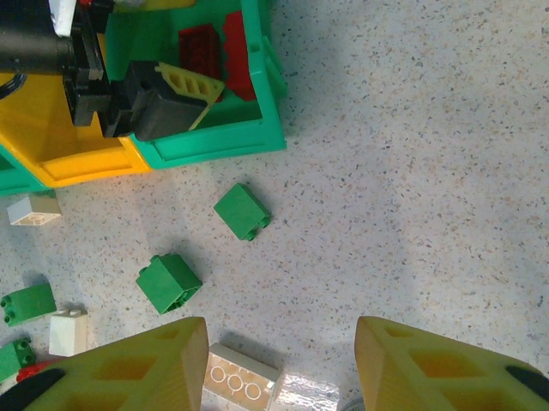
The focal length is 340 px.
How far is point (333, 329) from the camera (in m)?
0.27
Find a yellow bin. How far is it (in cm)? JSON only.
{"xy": [63, 154], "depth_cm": 33.0}
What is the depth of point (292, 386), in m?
0.28
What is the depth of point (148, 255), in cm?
32.3
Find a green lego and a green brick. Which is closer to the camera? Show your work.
Green lego: pixel (238, 209), depth ≈ 28.2 cm
Green brick: pixel (31, 303), depth ≈ 33.8 cm
Comparison: 28.2 < 33.8
Closer: green lego
